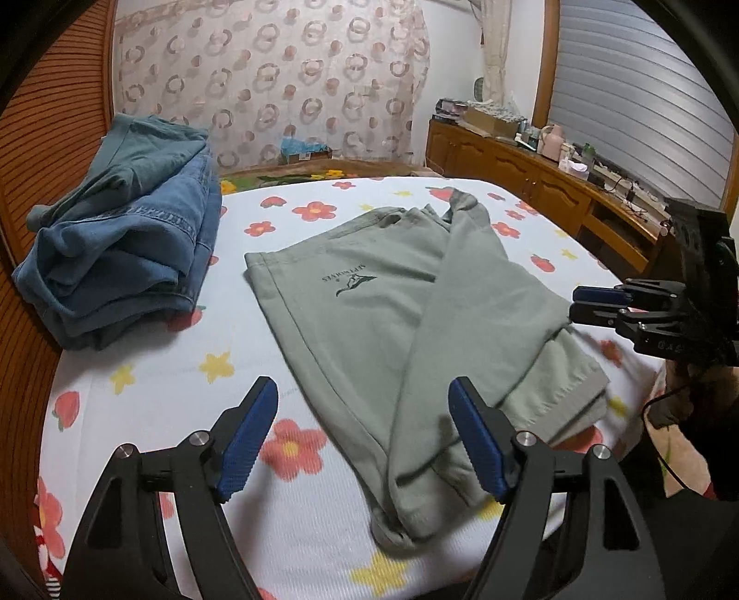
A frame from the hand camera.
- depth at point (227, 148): 1534 mm.
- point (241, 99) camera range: 1343 mm.
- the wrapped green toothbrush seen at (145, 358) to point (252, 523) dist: Not in the image.
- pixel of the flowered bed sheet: (162, 369)
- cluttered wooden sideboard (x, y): (531, 185)
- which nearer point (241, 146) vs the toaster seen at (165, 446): Not in frame.
